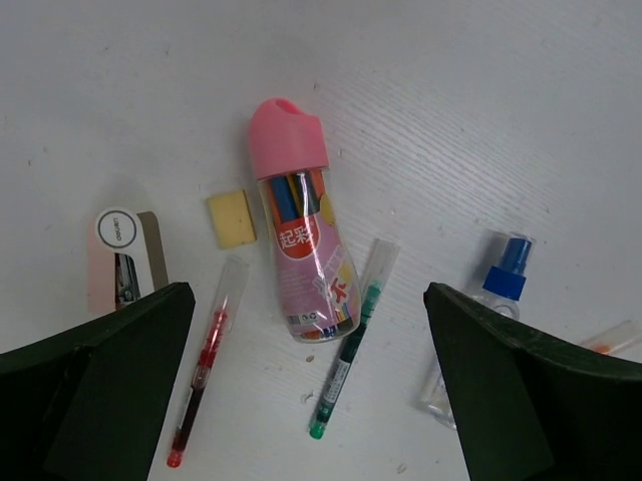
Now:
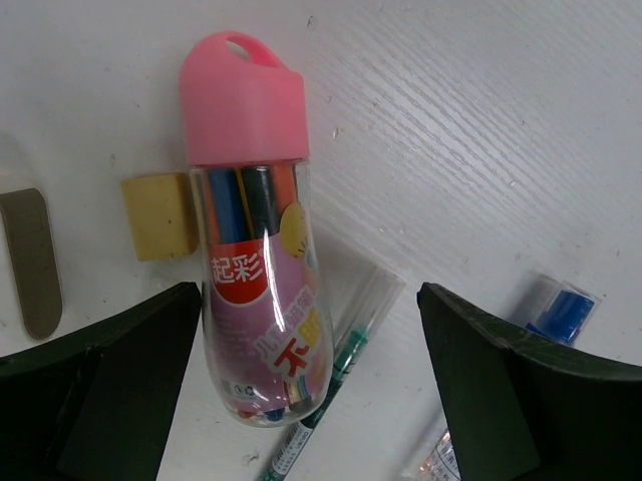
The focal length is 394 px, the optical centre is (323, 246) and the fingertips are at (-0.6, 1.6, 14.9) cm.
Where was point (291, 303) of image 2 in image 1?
[332, 255]
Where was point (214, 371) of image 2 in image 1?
[285, 311]
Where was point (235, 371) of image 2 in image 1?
[301, 305]
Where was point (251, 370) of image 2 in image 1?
[312, 301]
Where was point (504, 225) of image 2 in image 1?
[462, 200]
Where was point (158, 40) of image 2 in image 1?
[225, 110]
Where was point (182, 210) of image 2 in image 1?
[247, 213]
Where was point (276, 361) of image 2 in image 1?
[328, 292]
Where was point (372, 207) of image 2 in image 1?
[370, 199]
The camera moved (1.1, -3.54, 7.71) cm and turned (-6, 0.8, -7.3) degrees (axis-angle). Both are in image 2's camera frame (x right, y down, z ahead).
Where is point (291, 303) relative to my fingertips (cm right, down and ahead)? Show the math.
In image 1: (332, 255)
Lens distortion: small
Without the rotation = (332, 255) rotated by (6, -0.8, 7.3) degrees = (328, 215)
Parallax in y = 215 - 303 = -88 px
Pixels from centre = 215 - 246 = -31 px
Depth = (focal length * move down - pixels from centre * move ahead) / parallax = (394 * (-3.54) - (-31) * 7.71) / (-88) = (-1394.76 - (-239.01)) / (-88) = -1155.75 / (-88) = 13.1 cm
Right of the camera = (x - centre x) * depth / focal length = (291 - 323) * 13.1 / 394 = -1.1 cm
Down from the camera = (y - centre y) * depth / focal length = (303 - 246) * 13.1 / 394 = 1.9 cm
From the fingertips = (right, down, depth) - fingertips = (-1.1, 1.9, 13.1) - (-0.6, 1.6, 14.9) = (-0.5, 0.3, -1.8) cm
Would the fingertips close on that exact spot? maybe
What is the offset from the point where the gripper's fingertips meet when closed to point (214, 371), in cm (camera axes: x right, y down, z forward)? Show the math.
In image 1: (285, 311)
Lens distortion: small
Without the rotation = (285, 311) rotated by (6, -0.8, 7.3) degrees = (275, 264)
Parallax in y = 264 - 371 = -107 px
Pixels from centre = 264 - 246 = 18 px
Depth = (focal length * move down - pixels from centre * move ahead) / parallax = (394 * (-3.54) - 18 * 7.71) / (-107) = (-1394.76 - 138.78) / (-107) = -1533.54 / (-107) = 14.3 cm
Right of the camera = (x - centre x) * depth / focal length = (214 - 323) * 14.3 / 394 = -4.0 cm
Down from the camera = (y - centre y) * depth / focal length = (371 - 246) * 14.3 / 394 = 4.5 cm
From the fingertips = (right, down, depth) - fingertips = (-4.0, 4.5, 14.3) - (-0.6, 1.6, 14.9) = (-3.4, 2.9, -0.6) cm
Would the fingertips close on that exact spot? maybe
